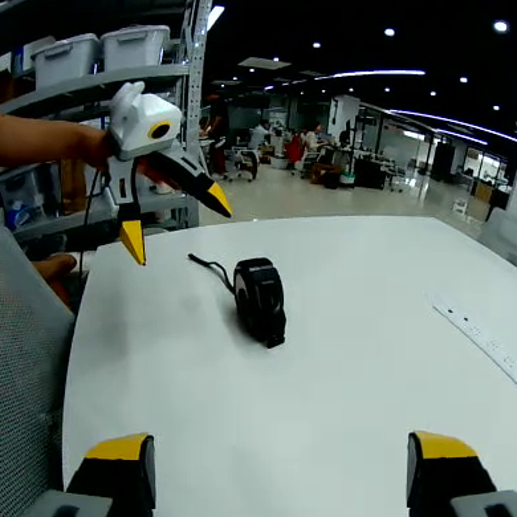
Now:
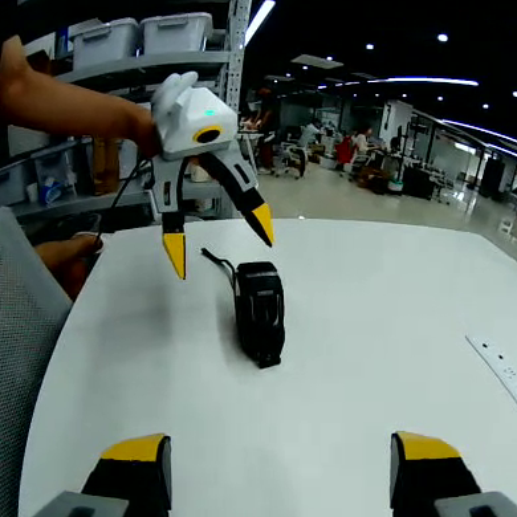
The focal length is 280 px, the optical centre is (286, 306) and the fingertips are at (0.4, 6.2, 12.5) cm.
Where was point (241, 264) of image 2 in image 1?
[240, 262]
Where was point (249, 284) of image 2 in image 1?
[253, 277]
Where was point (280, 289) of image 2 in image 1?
[278, 279]
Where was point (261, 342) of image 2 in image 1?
[267, 325]
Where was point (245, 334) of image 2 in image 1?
[252, 319]
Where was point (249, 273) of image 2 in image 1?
[251, 268]
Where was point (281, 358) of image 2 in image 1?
[285, 337]
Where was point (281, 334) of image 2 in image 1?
[283, 317]
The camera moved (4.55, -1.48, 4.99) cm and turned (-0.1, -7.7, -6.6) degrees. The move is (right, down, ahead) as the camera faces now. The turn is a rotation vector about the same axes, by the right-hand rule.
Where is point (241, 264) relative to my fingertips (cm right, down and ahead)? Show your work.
Match in image 1: (240, 262)
Lens distortion: small
With the camera's turn undone = (240, 262) rotated by (0.1, 7.7, 6.6) degrees = (283, 259)
Disparity in x = 283 − 241 = 42 px
Pixels from centre = 283 − 286 = -3 px
Depth = (focal length × move right − pixels from centre × move ahead) / disparity = (280 × 4.55 − (-3) × 4.99) / 42 = (1274 − (-14.97)) / 42 = 1288.97 / 42 = 30.7 cm
Right of the camera = (x − centre x) × depth / focal length = (241 − 286) × 30.7 / 280 = -4.9 cm
Down from the camera = (y − centre y) × depth / focal length = (264 − 306) × 30.7 / 280 = -4.6 cm
Offset = (right, down, depth) − fingertips = (-4.9, -4.6, 30.7) − (0.4, 6.2, 12.5) = (-5.3, -10.8, 18.2) cm
Between the fingers? no
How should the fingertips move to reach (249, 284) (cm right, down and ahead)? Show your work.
Match in image 1: (253, 277)
Lens distortion: small
With the camera's turn undone = (253, 277) rotated by (0.1, 7.7, 6.6) degrees = (294, 275)
Disparity in x = 294 − 249 = 45 px
Pixels from centre = 294 − 286 = 8 px
Depth = (focal length × move right − pixels from centre × move ahead) / disparity = (280 × 4.55 − 8 × 4.99) / 45 = (1274 − 39.92) / 45 = 1234.08 / 45 = 27.4 cm
Right of the camera = (x − centre x) × depth / focal length = (249 − 286) × 27.4 / 280 = -3.6 cm
Down from the camera = (y − centre y) × depth / focal length = (284 − 306) × 27.4 / 280 = -2.2 cm
Offset = (right, down, depth) − fingertips = (-3.6, -2.2, 27.4) − (0.4, 6.2, 12.5) = (-4.0, -8.4, 14.9) cm
Between the fingers? no
